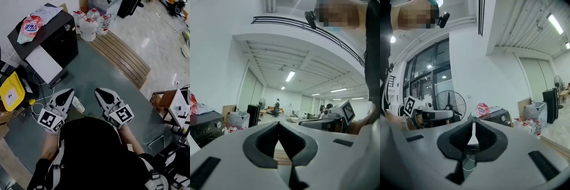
Checking: how far is the surface at <308, 41> from the surface at <309, 101>? Use meters.
about 5.50 m

The surface at <238, 43> is how far from the camera? Use meters.
about 1.10 m

Tell me how far it is between the surface at <302, 53> and the surface at <238, 43>. Use meters.
about 1.92 m

What's the camera's distance to the surface at <309, 101>? Use meters.
about 5.91 m

From the surface at <281, 35>, how far is the surface at <295, 94>? Use meters.
about 5.26 m

From this vantage point, how far off is the surface at <282, 49>? Use meters.
about 1.64 m

